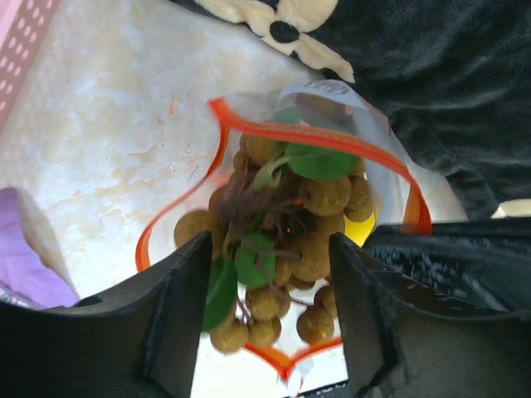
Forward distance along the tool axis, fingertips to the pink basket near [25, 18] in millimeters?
159
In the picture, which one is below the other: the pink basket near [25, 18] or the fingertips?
the fingertips
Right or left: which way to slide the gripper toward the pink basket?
left
